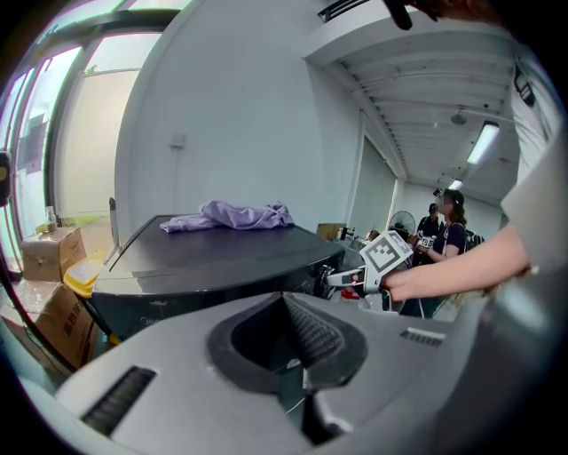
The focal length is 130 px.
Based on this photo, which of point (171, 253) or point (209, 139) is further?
point (209, 139)

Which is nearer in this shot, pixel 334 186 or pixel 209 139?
pixel 209 139

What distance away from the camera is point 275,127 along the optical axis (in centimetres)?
84.7

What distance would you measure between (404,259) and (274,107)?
1.14 metres

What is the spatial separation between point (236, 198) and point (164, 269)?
29.33 inches

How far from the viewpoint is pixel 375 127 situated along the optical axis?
163.1 cm

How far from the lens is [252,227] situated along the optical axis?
0.45 m

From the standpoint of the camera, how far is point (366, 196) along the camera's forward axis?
7.556ft

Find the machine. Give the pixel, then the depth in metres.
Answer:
(221, 259), 0.253 metres

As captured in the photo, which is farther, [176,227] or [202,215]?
[202,215]

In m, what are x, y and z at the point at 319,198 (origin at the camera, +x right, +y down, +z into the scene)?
(0.370, -0.296, 1.343)

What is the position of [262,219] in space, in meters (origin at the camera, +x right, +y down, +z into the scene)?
(-0.074, -0.026, 0.470)

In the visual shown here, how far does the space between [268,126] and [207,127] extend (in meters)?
0.42

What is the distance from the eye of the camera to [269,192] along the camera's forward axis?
3.272ft

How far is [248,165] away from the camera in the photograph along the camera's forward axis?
83.9 centimetres

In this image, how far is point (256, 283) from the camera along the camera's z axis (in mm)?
208

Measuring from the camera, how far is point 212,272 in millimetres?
207

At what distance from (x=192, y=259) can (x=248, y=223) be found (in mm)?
231
